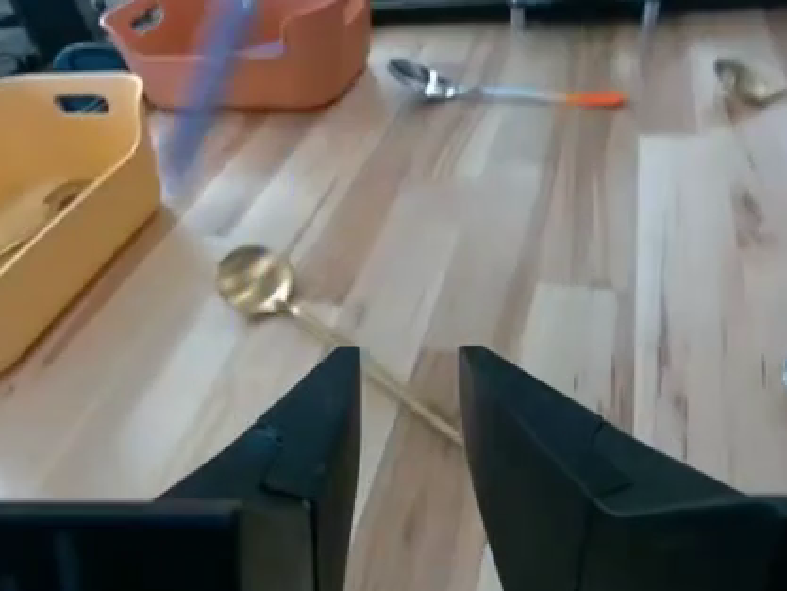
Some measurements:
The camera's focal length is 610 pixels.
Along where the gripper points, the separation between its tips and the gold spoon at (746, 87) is 12.4in.
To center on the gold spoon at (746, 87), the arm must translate right.
